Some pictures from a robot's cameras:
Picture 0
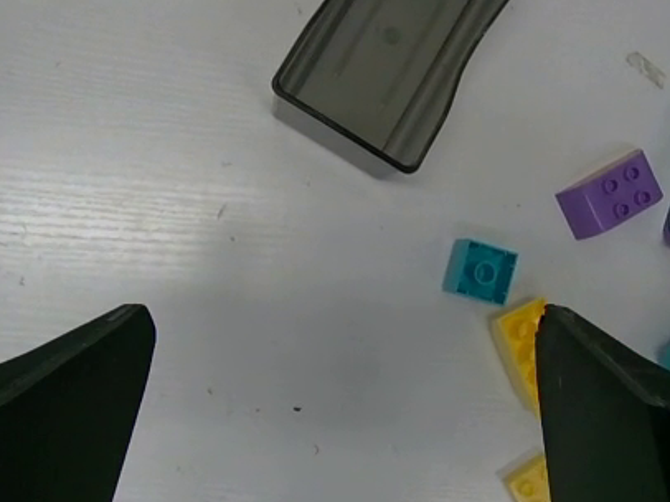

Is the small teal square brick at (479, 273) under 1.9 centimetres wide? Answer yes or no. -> no
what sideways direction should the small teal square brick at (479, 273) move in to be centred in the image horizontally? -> left
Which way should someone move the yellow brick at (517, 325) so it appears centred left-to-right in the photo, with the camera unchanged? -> left
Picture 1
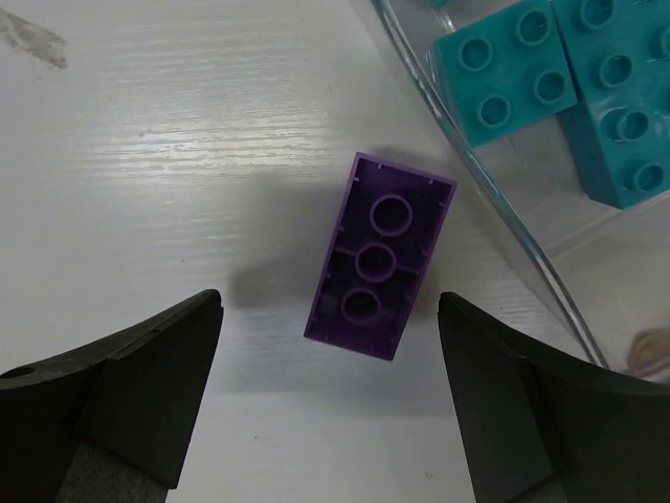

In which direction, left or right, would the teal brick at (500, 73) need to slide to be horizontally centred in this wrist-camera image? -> left
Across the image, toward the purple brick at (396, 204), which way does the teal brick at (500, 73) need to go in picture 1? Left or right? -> left
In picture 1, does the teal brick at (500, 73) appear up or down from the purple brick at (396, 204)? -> up
